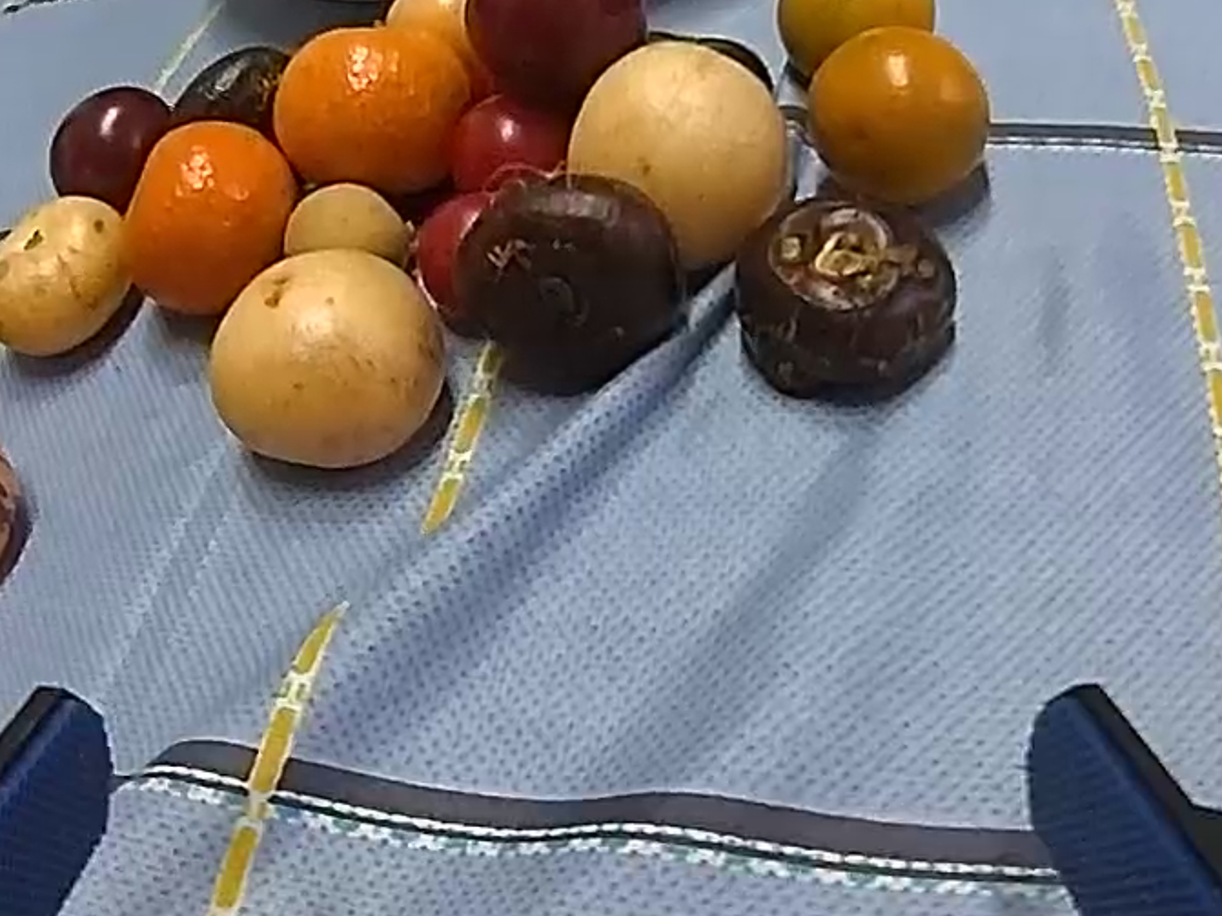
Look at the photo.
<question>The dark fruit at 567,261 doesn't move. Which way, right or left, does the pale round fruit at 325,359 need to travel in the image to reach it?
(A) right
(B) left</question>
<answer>(A) right</answer>
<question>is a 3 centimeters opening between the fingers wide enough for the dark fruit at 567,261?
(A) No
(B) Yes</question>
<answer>(A) No</answer>
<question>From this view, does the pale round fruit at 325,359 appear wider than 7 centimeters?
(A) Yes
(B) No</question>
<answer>(B) No</answer>
